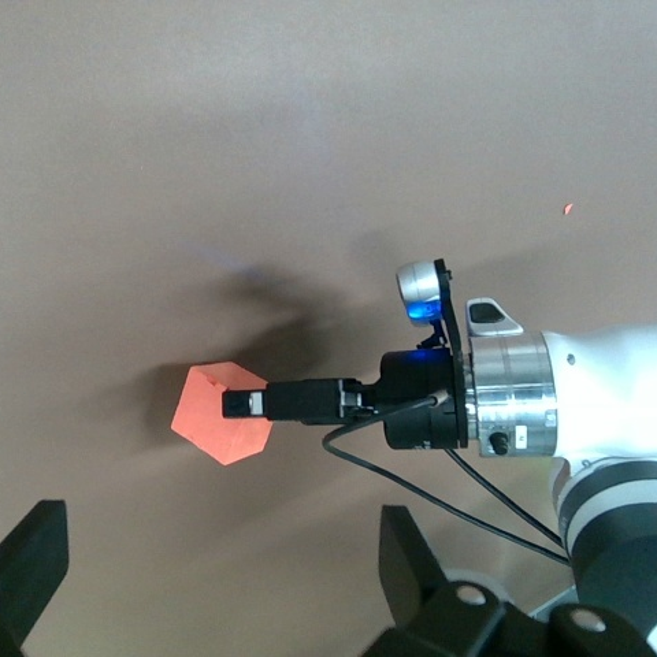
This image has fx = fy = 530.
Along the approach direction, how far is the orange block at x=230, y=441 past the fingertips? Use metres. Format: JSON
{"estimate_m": 0.250}

